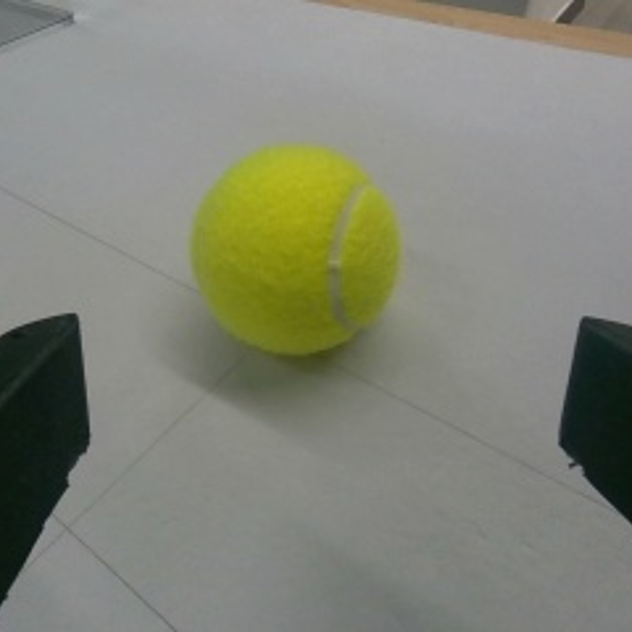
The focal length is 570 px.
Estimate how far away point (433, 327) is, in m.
0.205
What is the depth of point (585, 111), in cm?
30.7
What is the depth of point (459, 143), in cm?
29.2
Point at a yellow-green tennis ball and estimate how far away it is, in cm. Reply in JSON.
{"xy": [296, 230], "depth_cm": 15.7}
